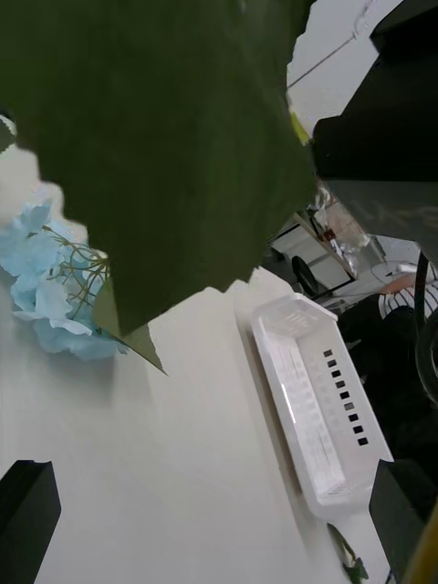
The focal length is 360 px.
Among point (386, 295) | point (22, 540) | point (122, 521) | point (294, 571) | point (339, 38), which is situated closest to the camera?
point (22, 540)

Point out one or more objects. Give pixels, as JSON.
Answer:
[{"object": "big leaf", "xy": [155, 147]}]

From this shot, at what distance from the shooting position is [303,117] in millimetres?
2382

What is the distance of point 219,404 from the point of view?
0.513m

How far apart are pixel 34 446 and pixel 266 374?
42.9 cm

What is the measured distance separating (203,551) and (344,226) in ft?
8.784

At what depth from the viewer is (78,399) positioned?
33.3cm

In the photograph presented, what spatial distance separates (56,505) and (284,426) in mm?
545

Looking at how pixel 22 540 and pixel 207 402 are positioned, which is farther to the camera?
pixel 207 402

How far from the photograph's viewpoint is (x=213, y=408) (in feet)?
1.634

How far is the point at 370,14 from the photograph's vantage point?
1904mm

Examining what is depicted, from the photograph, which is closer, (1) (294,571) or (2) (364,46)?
(1) (294,571)

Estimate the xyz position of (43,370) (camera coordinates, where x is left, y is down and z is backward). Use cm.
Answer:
(15.5, 7.0, -31.7)

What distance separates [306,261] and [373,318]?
1.848 metres

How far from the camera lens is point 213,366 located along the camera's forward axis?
547mm

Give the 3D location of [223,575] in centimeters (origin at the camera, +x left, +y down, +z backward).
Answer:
(-0.6, 30.1, -37.5)

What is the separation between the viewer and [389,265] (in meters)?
3.595

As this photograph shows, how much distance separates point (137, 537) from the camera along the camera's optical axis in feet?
1.038
